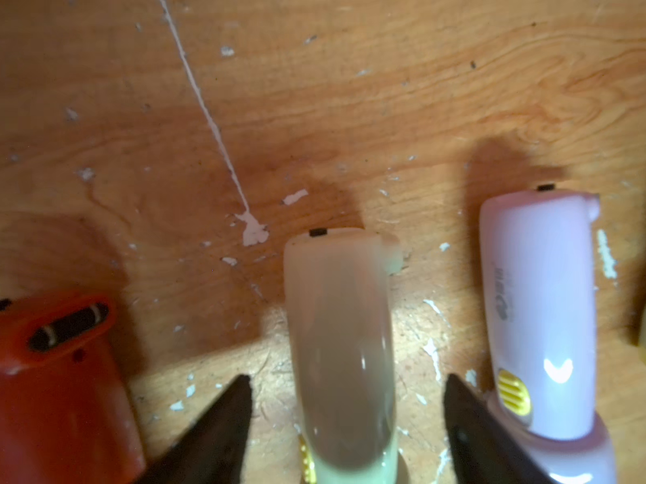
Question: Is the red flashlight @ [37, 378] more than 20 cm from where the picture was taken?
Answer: No

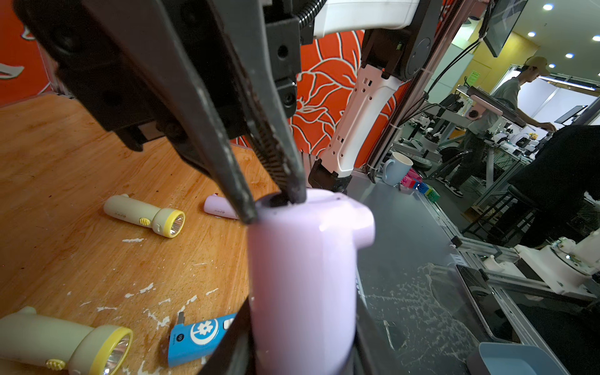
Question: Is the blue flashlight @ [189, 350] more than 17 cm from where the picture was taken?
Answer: Yes

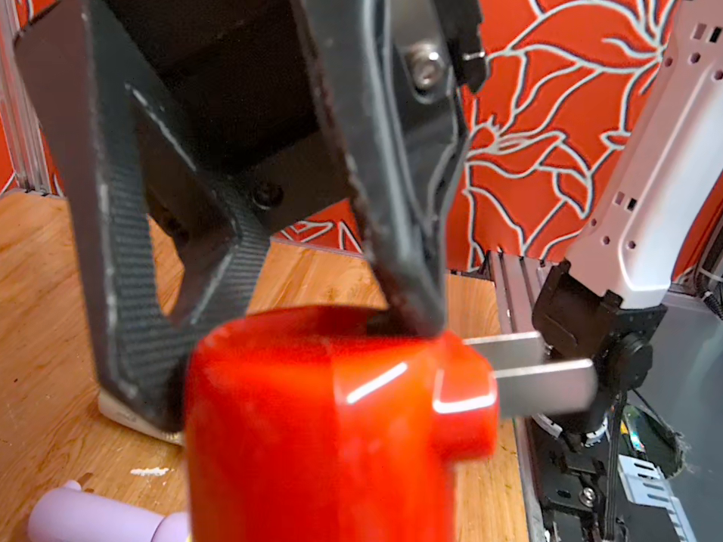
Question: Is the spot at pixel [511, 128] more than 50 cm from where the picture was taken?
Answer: Yes

